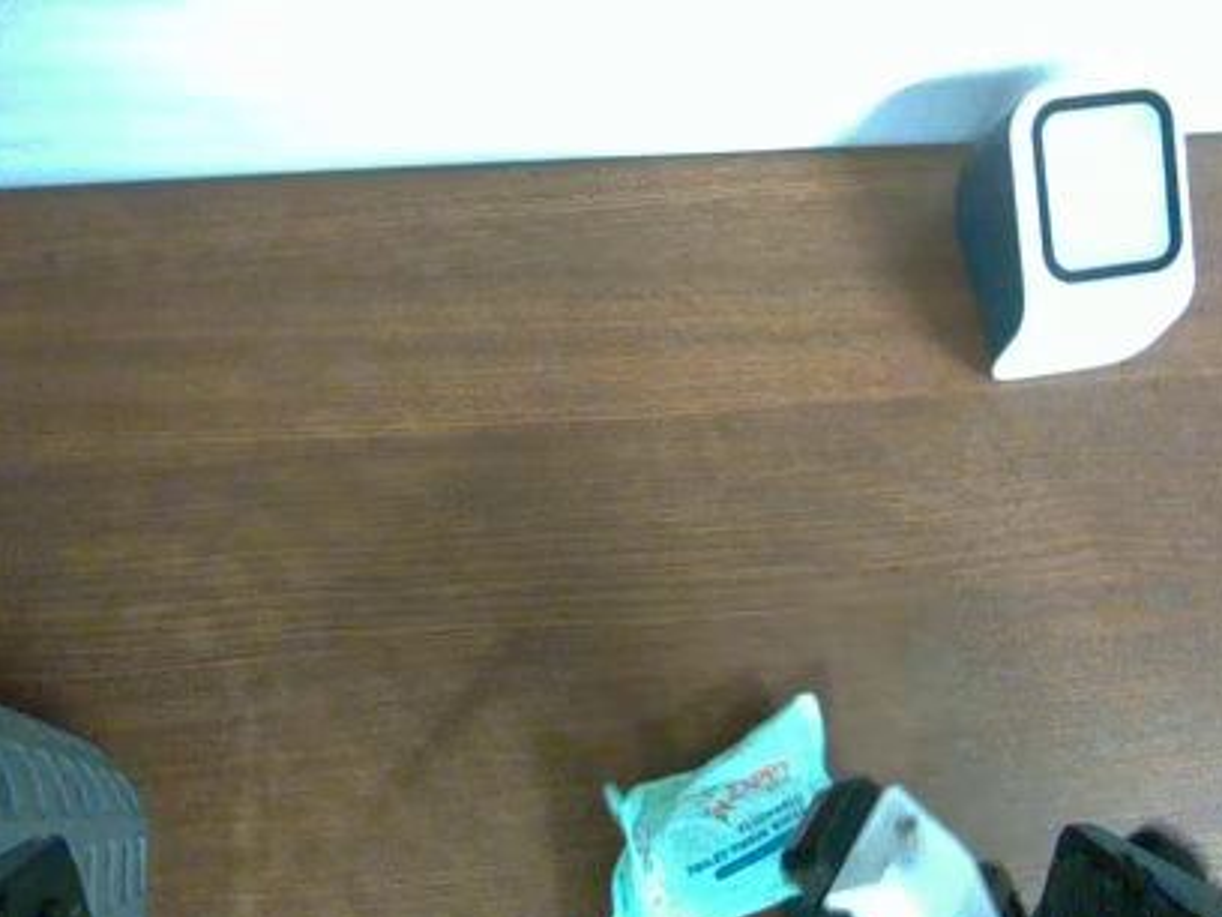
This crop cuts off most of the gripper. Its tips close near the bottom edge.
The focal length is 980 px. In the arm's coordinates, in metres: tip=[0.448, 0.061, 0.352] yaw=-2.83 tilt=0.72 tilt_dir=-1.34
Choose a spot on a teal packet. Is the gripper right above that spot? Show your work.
Teal packet: pixel (711, 819)
Spot straight below the gripper: (512, 820)
Gap right in the picture ≈ 0.088 m
Gap up in the picture ≈ 0.001 m
Picture right, in the arm's axes = (cos(yaw), sin(yaw)) = (cos(-2.83), sin(-2.83)) = (-0.952, -0.307)
Picture up, in the arm's axes = (-sin(yaw), cos(yaw)) = (0.307, -0.952)
Move = gap right × picture right + gap up × picture up = 0.088 × (-0.952, -0.307) + 0.001 × (0.307, -0.952) = (-0.083, -0.028) m
New position = tip + move = (0.448, 0.061) + (-0.083, -0.028) = (0.365, 0.033) m
Distance to move = √((-0.083)² + (-0.028)²) = 0.088 m
Lined up (within 0.02 m)? 0.088 ≥ 0.02, so no
